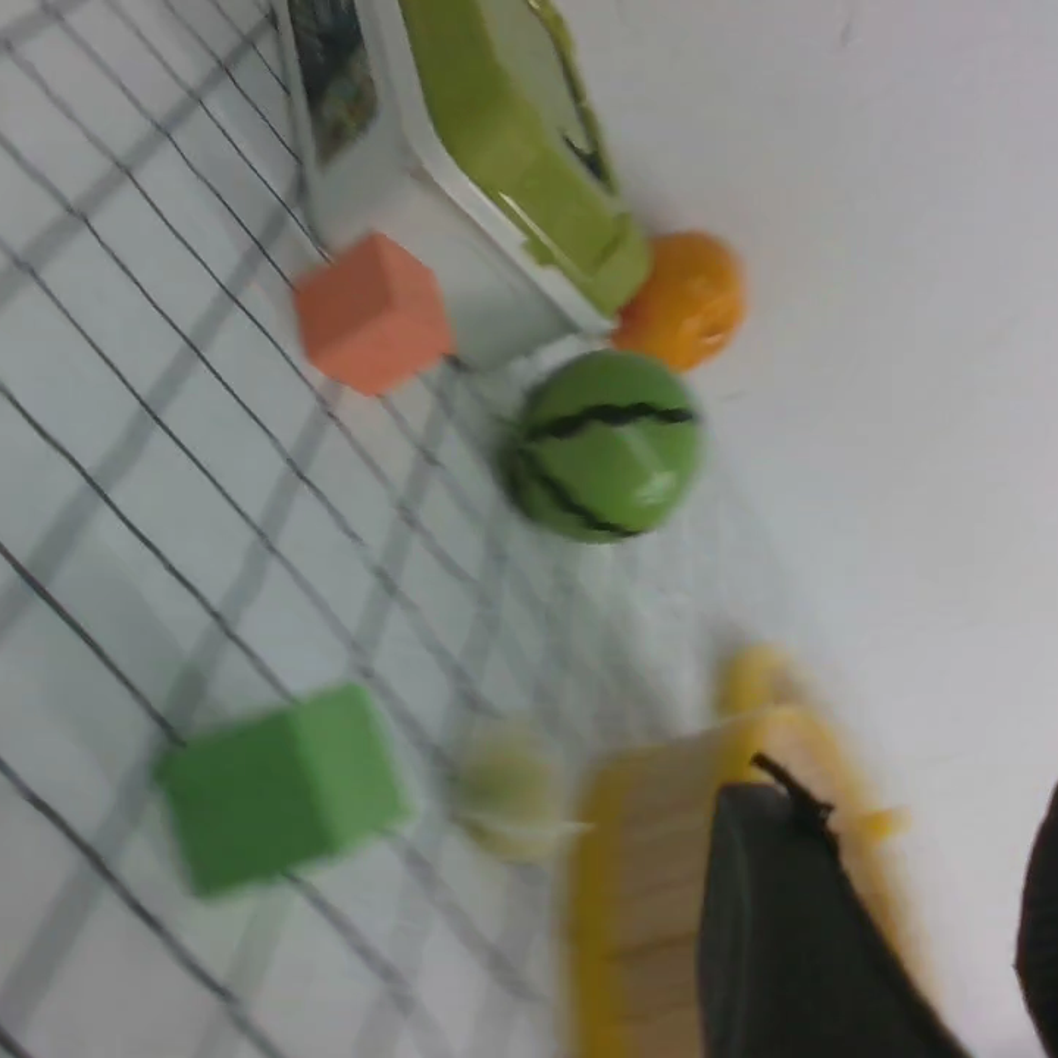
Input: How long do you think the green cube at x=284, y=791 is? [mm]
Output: 47 mm, roughly.
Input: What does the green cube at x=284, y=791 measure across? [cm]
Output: 3 cm, roughly.
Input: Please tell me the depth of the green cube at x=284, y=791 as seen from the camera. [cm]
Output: It's 27 cm away.
